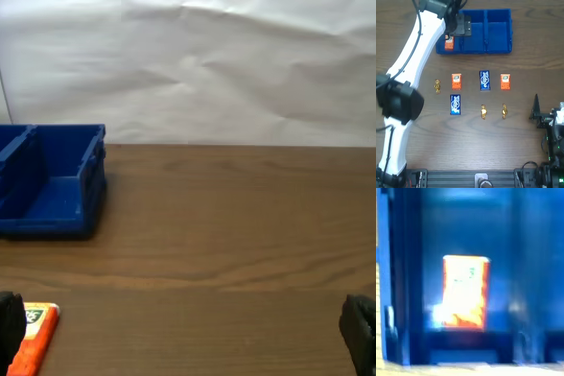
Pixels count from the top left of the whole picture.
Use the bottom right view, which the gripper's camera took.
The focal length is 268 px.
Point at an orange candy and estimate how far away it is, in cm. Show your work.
Location: (464, 292)
Edges: (463, 329), (466, 256)
Size in the image = √((466 − 463)² + (329 − 256)²) = 73 px
True size ≈ 5.8 cm
Distance from the camera = focal length × true size / size in the image = 268 × 5.8 / 73 = 21.3 cm
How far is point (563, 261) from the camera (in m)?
0.251
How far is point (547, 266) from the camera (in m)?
0.250
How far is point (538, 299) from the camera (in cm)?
25.1
